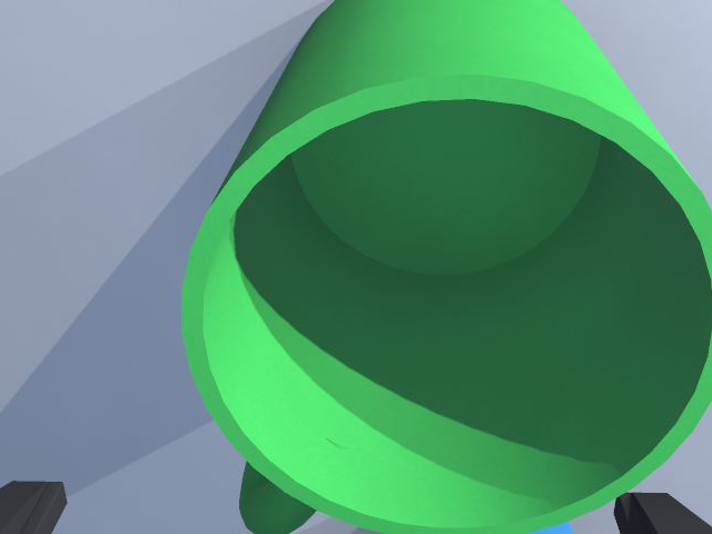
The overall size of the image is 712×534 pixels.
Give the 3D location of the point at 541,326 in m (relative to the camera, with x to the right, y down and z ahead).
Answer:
(0.039, 0.012, 0.173)

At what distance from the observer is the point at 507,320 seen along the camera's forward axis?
182mm

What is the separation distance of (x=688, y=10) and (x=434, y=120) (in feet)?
0.192

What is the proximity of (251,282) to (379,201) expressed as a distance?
0.058 m

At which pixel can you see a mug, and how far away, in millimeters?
(454, 278), 205 millimeters

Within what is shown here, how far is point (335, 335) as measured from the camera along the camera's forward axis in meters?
0.171

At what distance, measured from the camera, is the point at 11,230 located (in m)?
0.215

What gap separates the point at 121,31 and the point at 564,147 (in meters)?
0.102

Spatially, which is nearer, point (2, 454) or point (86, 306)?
point (86, 306)

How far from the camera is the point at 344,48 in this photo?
4.97 inches

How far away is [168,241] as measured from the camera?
0.699 ft

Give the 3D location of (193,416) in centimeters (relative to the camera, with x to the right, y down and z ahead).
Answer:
(-4.6, 4.2, 24.0)

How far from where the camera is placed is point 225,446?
24.4 centimetres

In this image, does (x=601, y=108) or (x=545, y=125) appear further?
(x=545, y=125)

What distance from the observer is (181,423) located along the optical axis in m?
0.241

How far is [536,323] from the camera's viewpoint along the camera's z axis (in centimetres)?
17.5

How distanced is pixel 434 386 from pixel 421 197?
5.0 centimetres

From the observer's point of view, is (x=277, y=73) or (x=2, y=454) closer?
(x=277, y=73)
